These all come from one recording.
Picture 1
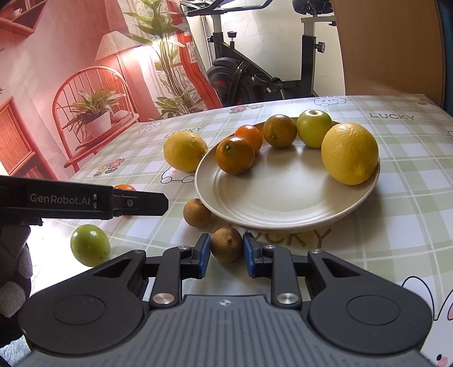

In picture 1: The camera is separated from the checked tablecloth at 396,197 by 5.8 inches.
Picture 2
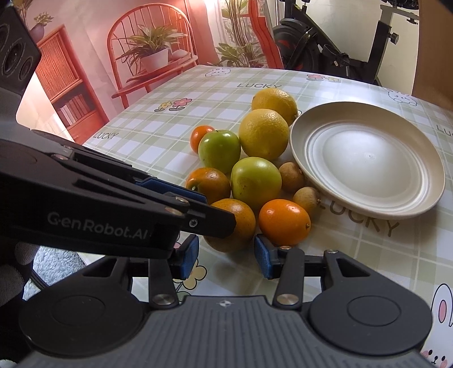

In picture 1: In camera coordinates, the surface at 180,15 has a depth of 35.4 inches.
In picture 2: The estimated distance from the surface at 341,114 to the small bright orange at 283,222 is 8.1 inches.
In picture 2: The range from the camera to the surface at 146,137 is 13.1 inches.
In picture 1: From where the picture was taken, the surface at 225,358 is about 1.4 inches away.
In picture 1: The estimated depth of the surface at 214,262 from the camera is 6.3 inches.
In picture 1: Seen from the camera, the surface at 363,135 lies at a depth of 5.8 inches.
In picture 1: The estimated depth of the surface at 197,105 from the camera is 46.7 inches.
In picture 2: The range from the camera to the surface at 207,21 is 31.7 inches.
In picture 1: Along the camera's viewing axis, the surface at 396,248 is 4.5 inches out.
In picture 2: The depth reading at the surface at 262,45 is 39.9 inches.
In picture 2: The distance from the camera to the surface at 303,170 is 7.0 inches.
